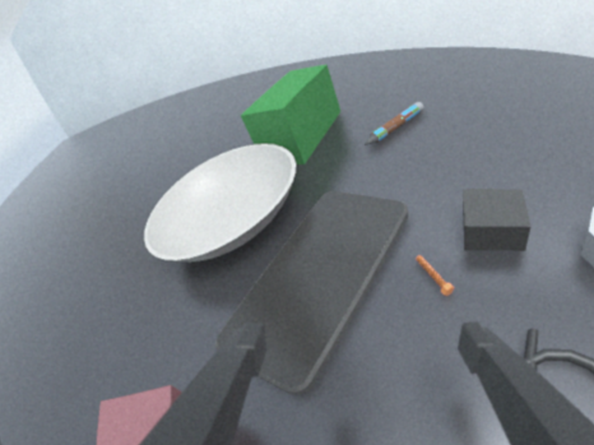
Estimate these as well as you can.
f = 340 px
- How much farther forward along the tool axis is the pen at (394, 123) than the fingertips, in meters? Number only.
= 0.224
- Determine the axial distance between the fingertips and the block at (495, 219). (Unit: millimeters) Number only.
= 75
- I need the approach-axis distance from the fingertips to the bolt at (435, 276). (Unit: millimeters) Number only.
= 72
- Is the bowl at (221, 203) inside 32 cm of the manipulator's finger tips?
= Yes.
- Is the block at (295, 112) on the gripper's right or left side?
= left
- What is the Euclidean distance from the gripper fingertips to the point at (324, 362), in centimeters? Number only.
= 6.1
